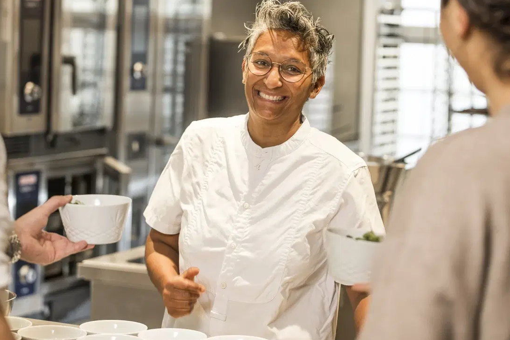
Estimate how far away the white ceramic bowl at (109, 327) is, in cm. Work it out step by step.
Edge pixels: (79, 326), (147, 327)
Actual size ≈ 12.7 cm
Apparent size = √((147 - 79)² + (327 - 326)²) = 68 px
Focal length ≈ 1280 px
Distance from the camera = focal length · actual size / apparent size = 1280 · 12.7 / 68 = 239.1 cm
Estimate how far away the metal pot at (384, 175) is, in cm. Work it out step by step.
Edge pixels: (366, 163), (406, 164)
Actual size ≈ 10.6 cm
Apparent size = √((406 - 366)² + (164 - 163)²) = 40 px
Distance from the camera = focal length · actual size / apparent size = 1280 · 10.6 / 40 = 339.2 cm
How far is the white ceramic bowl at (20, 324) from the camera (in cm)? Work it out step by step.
Edge pixels: (8, 323), (32, 323)
Actual size ≈ 4.5 cm
Apparent size = 32 - 8 = 24 px
Distance from the camera = focal length · actual size / apparent size = 1280 · 4.5 / 24 = 240.0 cm
